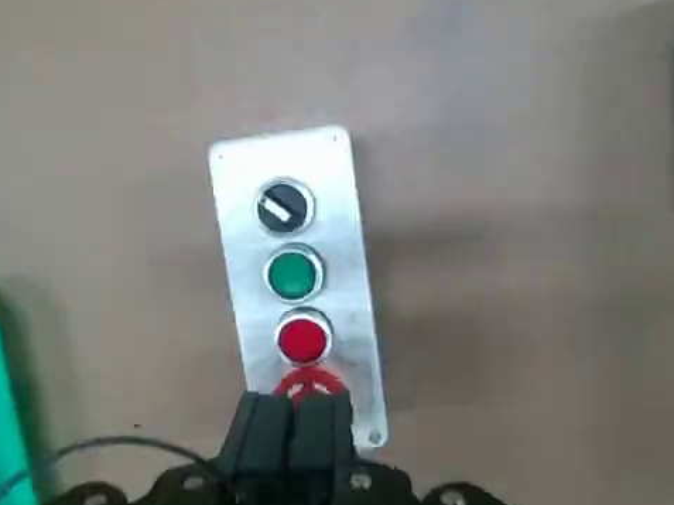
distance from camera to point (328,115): 33.0 centimetres.
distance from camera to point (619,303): 33.8 centimetres.
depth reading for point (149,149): 34.1 centimetres.
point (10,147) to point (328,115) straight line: 20.6 centimetres.
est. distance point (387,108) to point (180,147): 13.1 centimetres.
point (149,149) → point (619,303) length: 30.8 centimetres.
